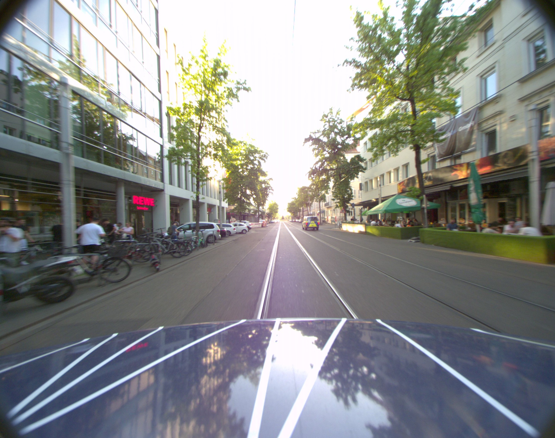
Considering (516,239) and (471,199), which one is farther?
(471,199)

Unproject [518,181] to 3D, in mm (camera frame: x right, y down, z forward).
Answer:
(13329, -2209, 10808)

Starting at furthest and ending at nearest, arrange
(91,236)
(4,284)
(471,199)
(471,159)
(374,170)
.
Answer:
(374,170) → (471,159) → (471,199) → (91,236) → (4,284)

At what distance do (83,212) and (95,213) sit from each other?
11.5 feet

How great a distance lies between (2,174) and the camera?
8.43 meters

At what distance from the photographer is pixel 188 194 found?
19.2 metres

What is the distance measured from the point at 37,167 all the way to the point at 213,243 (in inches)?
367

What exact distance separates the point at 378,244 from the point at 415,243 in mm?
2136

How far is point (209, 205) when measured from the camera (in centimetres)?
2714

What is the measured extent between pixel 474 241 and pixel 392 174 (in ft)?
57.1

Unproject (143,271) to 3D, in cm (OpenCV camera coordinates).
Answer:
(-506, 187, 727)

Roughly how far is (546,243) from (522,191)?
709 centimetres

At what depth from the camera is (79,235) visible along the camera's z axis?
634cm

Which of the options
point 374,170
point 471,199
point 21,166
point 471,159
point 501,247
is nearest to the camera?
point 501,247

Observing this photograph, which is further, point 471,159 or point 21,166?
point 471,159

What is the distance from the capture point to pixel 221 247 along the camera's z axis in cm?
1367

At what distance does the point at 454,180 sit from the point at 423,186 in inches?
106

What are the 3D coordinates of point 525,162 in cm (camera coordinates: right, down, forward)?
(1129, -270, 891)

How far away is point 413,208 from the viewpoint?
14.4 metres

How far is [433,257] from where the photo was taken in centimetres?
787

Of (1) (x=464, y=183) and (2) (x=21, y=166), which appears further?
(1) (x=464, y=183)

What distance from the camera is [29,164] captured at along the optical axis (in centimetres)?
760

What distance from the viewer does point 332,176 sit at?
28658mm
